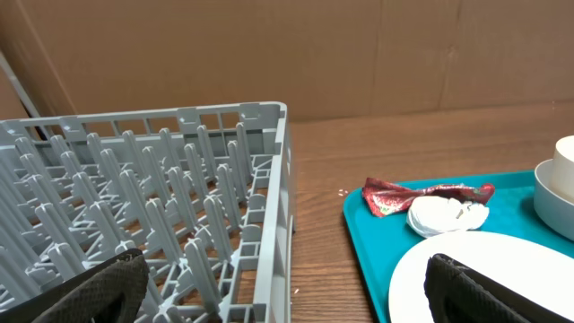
To retreat from the small white dish @ 525,266, should a gripper at the image's centre head right or left in the picture?
Left
If a grasp were aimed at the exact centre of this view, on which side of the gripper would the teal tray @ 383,237 be, left or right?
Right
After the wrist spins the camera 360 degrees about its viewing axis, where does the teal tray @ 383,237 appear, left or right?
Right
In a left-to-right scan of the image, is the small white dish @ 525,266 met after or before the midpoint?
After
